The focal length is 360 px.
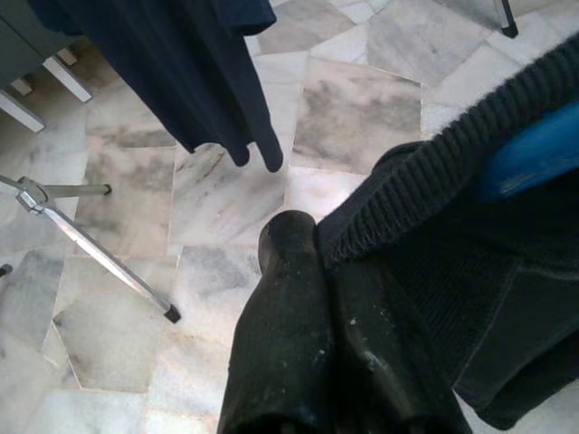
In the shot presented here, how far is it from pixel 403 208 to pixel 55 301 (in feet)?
3.36

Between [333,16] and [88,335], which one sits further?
[333,16]

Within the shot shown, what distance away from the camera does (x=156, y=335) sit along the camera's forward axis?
77.5 centimetres

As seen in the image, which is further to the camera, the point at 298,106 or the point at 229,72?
the point at 298,106

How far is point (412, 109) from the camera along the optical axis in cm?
84.9

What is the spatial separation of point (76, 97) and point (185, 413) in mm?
1048

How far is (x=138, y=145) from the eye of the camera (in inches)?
39.96

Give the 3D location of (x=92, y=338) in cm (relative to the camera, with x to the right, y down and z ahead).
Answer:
(-44.8, 27.0, 81.0)

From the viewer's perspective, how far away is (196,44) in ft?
1.58

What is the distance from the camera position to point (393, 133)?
0.83m

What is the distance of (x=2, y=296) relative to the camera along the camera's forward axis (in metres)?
0.92

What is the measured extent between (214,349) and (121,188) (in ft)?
1.68

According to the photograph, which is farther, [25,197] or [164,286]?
[164,286]

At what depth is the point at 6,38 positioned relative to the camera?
87.0 centimetres

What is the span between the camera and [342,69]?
3.138 ft

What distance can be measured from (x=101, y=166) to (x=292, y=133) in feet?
1.82

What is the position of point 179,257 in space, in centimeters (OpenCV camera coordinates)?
(-25.6, 8.8, 83.4)

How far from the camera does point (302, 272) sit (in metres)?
0.06

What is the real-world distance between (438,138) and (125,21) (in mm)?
583

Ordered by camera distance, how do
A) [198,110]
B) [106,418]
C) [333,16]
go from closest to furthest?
[198,110]
[106,418]
[333,16]

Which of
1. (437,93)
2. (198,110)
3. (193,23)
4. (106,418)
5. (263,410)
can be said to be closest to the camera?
(263,410)

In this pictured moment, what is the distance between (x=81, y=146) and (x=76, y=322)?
0.54 m

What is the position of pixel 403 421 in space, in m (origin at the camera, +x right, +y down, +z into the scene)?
(0.021, 0.038, 0.067)
